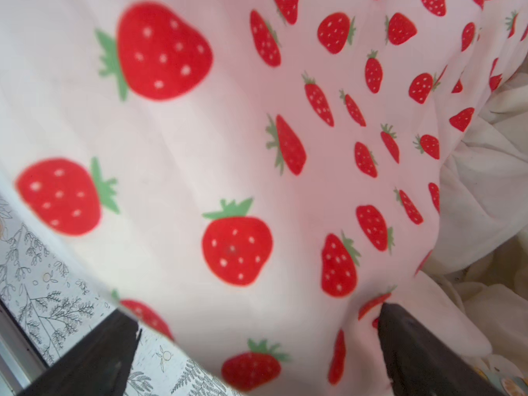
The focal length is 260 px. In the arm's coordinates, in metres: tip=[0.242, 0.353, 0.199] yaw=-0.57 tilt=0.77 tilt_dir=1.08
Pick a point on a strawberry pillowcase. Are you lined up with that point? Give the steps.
Strawberry pillowcase: pixel (218, 107)
Spot straight below the gripper: (257, 325)
Offset right in the picture ≈ -0.006 m
Offset up in the picture ≈ 0.050 m
Picture right, in the arm's axes = (cos(yaw), sin(yaw)) = (cos(-0.57), sin(-0.57)) = (0.842, -0.540)
Picture up, in the arm's axes = (-sin(yaw), cos(yaw)) = (0.540, 0.842)
Move = offset right · picture right + offset up · picture up = -0.006 · (0.842, -0.540) + 0.050 · (0.540, 0.842) = (0.022, 0.045) m
New position = tip + move = (0.242, 0.353) + (0.022, 0.045) = (0.264, 0.398) m
Length of the move = √(0.022² + 0.045²) = 0.050 m
Lined up (within 0.02 m)? 0.050 ≥ 0.02, so no
